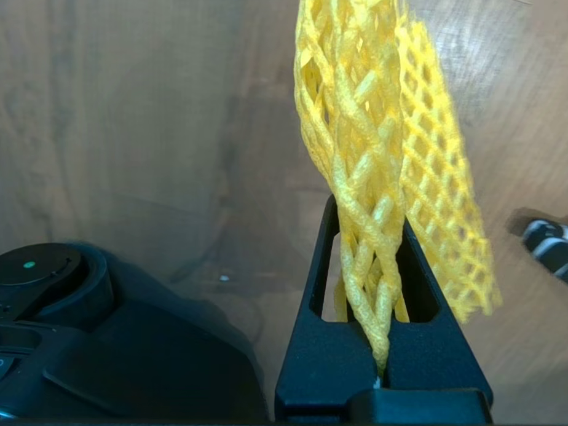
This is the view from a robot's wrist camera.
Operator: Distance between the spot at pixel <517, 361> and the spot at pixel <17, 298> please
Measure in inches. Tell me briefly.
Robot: About 23.6 in apart.
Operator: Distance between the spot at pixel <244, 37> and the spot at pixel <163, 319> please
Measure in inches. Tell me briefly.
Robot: About 13.6 in apart.
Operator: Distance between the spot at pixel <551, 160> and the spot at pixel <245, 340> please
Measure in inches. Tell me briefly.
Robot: About 17.4 in apart.
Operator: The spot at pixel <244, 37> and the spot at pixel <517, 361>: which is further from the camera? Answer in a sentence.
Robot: The spot at pixel <517, 361> is the farther one.
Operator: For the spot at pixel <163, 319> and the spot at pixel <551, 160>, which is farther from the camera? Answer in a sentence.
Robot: The spot at pixel <163, 319> is deeper.
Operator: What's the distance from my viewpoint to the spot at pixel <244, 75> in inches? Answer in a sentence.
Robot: It's about 15.5 in away.
